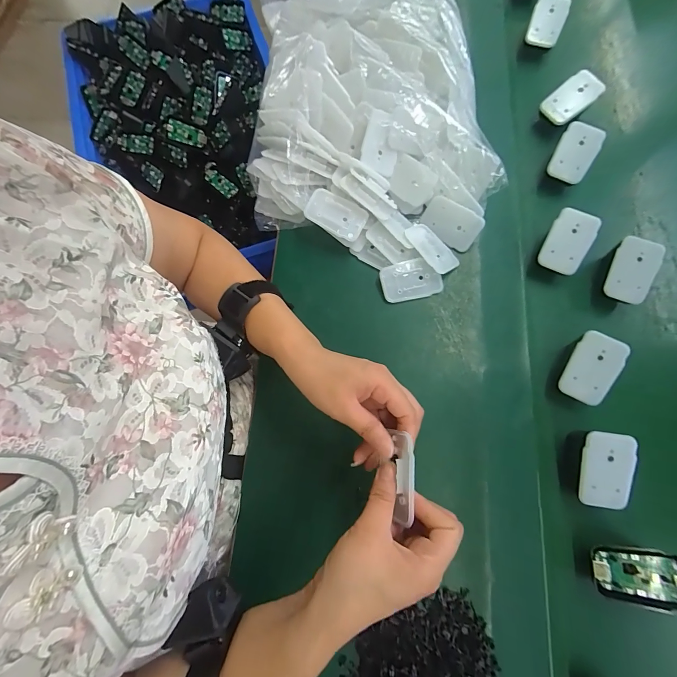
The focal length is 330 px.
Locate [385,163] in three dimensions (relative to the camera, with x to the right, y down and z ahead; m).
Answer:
(0.056, -0.210, 0.393)

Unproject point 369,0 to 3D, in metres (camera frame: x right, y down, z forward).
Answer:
(0.038, -0.413, 0.401)

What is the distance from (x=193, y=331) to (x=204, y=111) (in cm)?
59.1

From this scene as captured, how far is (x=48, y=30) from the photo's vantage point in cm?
140.1

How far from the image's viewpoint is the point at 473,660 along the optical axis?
28.6 cm

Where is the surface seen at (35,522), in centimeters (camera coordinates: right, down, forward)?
(-13.1, 8.0, 14.2)

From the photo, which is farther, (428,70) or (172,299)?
(428,70)

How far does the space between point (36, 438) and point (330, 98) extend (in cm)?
42.9

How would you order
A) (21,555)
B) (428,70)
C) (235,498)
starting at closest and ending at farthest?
1. (21,555)
2. (235,498)
3. (428,70)

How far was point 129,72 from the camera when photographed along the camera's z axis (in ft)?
2.008

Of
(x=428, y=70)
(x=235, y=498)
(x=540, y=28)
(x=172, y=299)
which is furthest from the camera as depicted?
(x=540, y=28)

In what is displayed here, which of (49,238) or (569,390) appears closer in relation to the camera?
(49,238)

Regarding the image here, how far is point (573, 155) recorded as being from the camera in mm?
392

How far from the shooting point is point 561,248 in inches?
14.40

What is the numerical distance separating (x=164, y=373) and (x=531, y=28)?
24.72 inches

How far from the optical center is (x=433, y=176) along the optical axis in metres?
0.382

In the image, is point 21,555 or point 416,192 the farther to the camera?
point 416,192

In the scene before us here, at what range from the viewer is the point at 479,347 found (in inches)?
14.36

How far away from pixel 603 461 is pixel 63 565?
0.402m

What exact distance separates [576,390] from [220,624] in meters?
0.370

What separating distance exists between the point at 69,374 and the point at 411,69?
0.454m

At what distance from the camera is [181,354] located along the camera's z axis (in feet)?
0.717

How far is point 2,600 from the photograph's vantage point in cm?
14.2
